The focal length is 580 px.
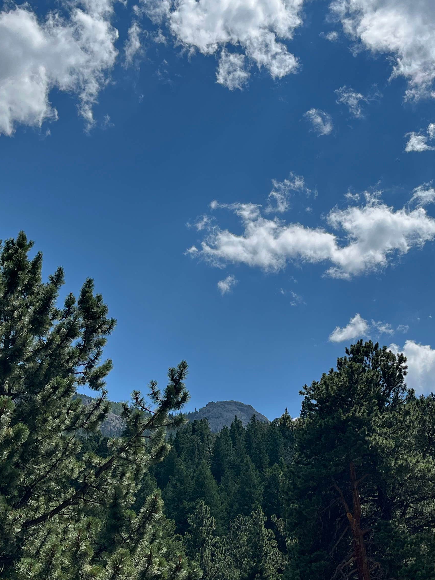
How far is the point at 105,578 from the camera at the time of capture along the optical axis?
798cm

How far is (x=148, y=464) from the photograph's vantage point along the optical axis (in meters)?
11.1

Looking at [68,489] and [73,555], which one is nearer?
[73,555]

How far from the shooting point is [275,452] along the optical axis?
6700 cm

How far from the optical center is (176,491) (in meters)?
51.0

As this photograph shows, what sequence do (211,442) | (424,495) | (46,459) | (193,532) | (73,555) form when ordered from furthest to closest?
(211,442)
(193,532)
(424,495)
(46,459)
(73,555)

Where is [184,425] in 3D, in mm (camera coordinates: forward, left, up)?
(10803, 609, -2576)

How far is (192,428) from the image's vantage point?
78.6 meters

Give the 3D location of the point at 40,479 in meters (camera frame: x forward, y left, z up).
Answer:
(10.26, 3.09, -3.37)

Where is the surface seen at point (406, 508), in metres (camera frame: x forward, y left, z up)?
(23.04, -7.94, -9.23)

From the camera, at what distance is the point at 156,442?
10.8 metres

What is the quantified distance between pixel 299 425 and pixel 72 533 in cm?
1699

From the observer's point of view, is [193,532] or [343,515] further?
[193,532]

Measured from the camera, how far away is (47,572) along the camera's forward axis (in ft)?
26.4

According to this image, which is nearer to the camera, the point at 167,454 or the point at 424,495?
the point at 167,454

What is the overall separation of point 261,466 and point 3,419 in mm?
57410

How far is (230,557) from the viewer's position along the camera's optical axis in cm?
3828

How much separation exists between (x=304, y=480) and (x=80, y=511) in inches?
552

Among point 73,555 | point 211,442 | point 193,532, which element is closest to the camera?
point 73,555

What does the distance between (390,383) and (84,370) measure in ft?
61.2

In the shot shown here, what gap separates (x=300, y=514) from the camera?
926 inches

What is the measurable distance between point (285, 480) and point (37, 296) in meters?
16.4

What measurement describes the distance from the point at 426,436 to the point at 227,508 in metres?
28.9
